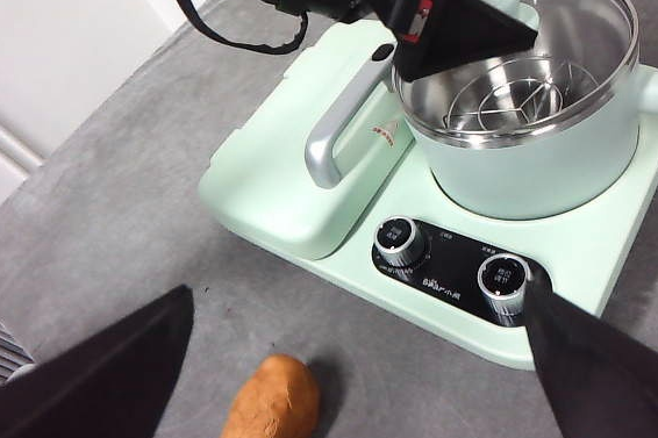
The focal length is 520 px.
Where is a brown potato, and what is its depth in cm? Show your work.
Location: (270, 409)
Edges: (235, 398), (314, 429)
Span in the image = sqrt((314 - 235)**2 + (429 - 398)**2) = 85 px
Actual span ~ 6.1 cm
Depth = focal length * actual span / span in the image = 520 * 6.1 / 85 = 37.3 cm
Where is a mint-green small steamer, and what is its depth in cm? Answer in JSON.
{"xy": [535, 159], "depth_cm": 31.5}
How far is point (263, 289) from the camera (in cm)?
49.5
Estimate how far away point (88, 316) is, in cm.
57.1
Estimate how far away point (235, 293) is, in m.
0.51
